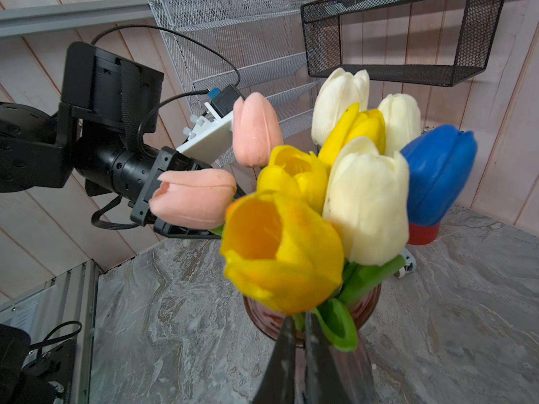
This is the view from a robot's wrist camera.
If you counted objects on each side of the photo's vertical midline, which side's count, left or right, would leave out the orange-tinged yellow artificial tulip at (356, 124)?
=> left
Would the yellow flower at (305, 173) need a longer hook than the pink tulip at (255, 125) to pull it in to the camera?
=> no
